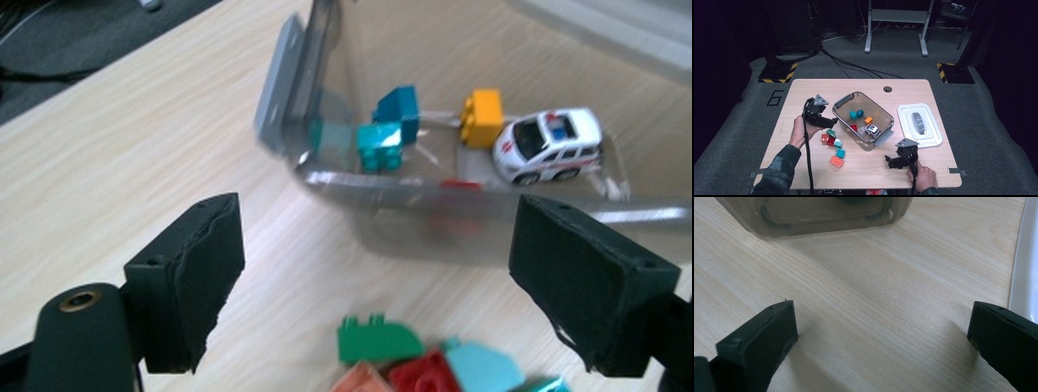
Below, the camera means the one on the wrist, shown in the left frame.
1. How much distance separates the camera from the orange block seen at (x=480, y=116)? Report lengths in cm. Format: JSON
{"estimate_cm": 25.4}
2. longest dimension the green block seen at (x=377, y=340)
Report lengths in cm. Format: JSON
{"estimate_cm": 4.3}
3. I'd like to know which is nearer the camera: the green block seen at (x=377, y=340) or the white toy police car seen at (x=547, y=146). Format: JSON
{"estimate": "green block"}
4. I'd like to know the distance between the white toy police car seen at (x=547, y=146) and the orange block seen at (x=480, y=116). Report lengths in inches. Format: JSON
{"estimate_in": 1.9}
